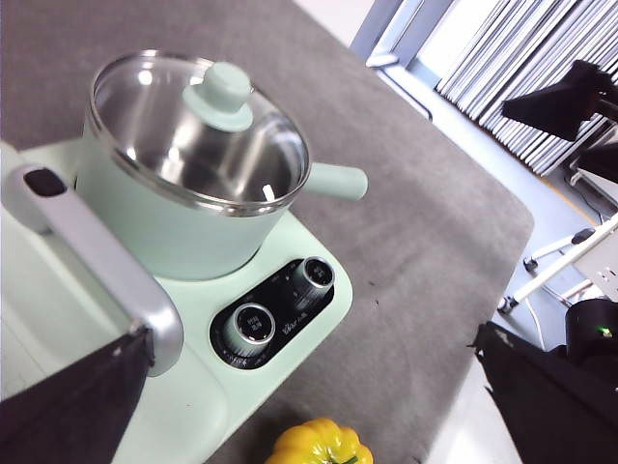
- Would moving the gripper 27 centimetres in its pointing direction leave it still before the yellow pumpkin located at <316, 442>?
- nope
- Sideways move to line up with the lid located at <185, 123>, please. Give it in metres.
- 0.090 metres to the left, more or less.
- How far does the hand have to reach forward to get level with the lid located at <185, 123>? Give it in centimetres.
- Estimated 20.2 centimetres.
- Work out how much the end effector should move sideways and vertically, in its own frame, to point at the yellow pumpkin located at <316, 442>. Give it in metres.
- It's 0.001 metres to the left and 0.177 metres down in the gripper's frame.
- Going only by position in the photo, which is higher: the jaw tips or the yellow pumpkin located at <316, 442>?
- The jaw tips are higher in the photo.
